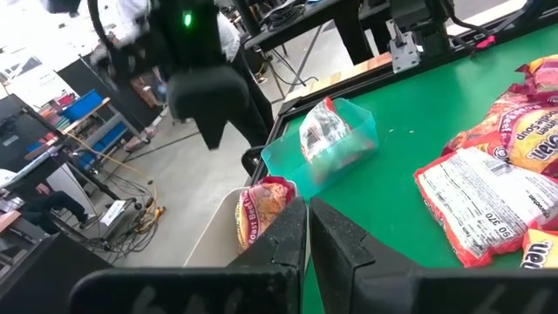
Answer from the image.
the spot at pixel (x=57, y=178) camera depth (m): 2.91
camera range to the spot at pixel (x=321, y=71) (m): 3.22
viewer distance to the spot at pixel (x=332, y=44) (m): 3.74
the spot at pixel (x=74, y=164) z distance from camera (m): 2.76
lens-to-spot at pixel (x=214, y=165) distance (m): 2.89
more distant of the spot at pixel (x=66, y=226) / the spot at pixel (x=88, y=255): spot at pixel (x=66, y=226)
